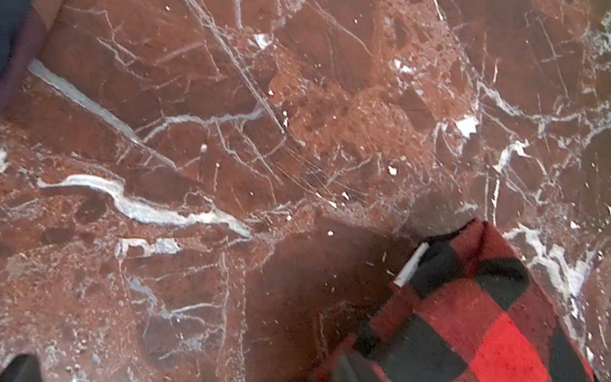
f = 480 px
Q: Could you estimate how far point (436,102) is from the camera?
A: 384 mm
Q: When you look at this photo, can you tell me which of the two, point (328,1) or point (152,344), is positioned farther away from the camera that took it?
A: point (328,1)
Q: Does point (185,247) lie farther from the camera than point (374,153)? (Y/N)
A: N
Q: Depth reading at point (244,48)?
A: 304 mm
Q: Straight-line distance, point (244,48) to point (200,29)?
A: 32 mm
